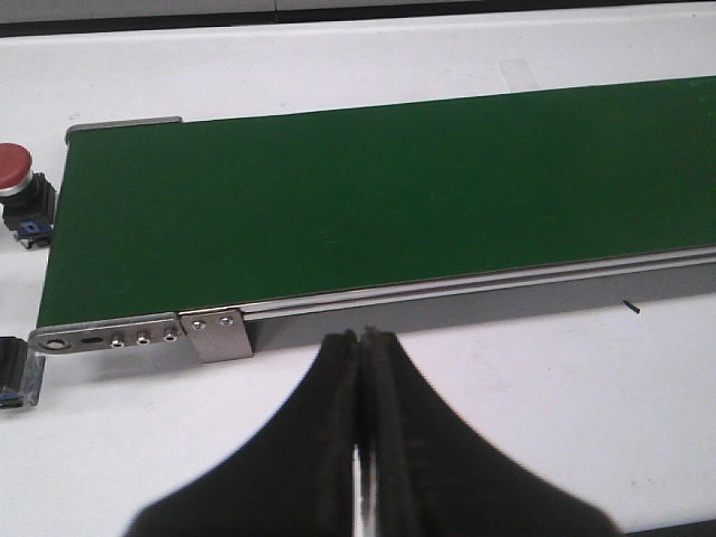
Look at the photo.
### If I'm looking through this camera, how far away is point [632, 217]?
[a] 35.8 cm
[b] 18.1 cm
a

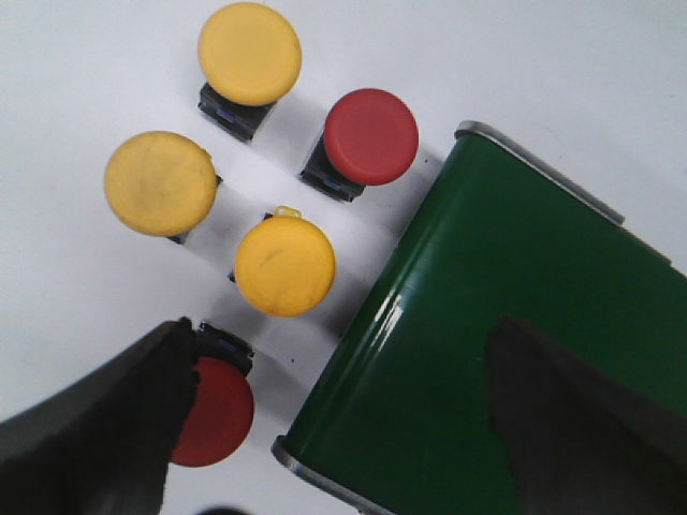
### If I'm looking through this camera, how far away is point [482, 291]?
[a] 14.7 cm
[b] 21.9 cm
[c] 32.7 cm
b

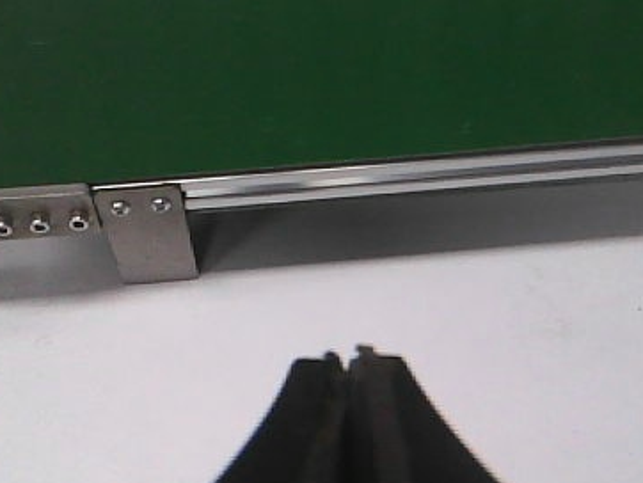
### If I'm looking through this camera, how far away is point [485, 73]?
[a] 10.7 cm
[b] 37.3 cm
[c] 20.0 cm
b

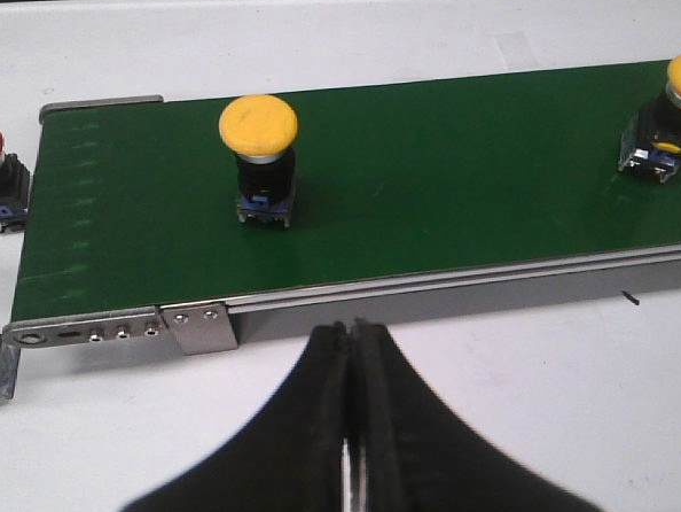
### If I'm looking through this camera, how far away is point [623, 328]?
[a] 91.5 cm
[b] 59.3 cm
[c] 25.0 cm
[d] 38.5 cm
d

